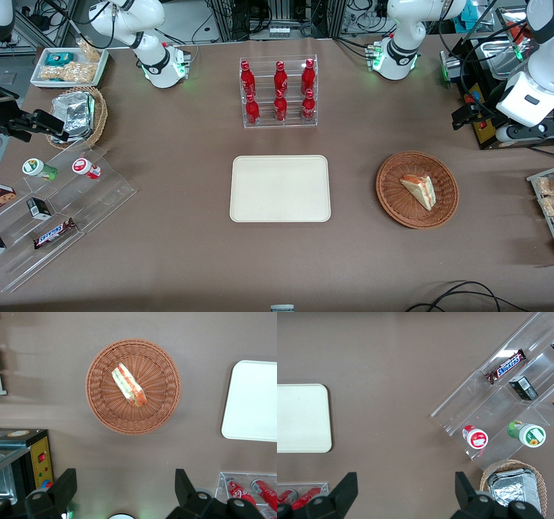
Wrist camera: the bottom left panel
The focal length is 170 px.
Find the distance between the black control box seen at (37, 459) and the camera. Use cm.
Approximately 55.0 centimeters.

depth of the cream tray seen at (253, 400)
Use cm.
Approximately 56.5 centimeters.

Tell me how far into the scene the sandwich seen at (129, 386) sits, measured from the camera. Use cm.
Approximately 45.8 centimeters.

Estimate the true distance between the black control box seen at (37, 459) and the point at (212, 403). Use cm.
Approximately 61.6 centimeters.

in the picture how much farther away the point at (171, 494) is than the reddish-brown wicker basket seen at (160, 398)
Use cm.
Approximately 10.2 centimeters.

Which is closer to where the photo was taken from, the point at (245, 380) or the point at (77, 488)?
The point at (245, 380).

